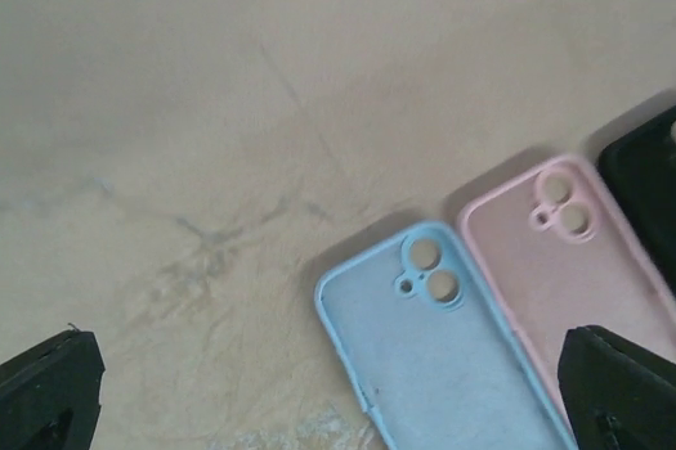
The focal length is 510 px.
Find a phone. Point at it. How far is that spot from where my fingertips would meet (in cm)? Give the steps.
Where the fingertips would meet: at (329, 356), depth ≈ 9.5 cm
Phone: at (447, 386), depth ≈ 23.9 cm
Ahead = object depth - fingertip depth = 23.9 - 9.5 = 14.4 cm
Right of the fingertips ≈ 5.8 cm
Down from the fingertips ≈ 6.5 cm
Distance = √(ahead² + right² + down²) = √(14.4² + 5.8² + 6.5²) = 16.8 cm
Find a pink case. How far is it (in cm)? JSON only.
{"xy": [556, 279], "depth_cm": 25.0}
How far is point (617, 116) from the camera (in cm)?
26.8
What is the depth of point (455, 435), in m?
0.236
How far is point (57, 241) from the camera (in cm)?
23.9
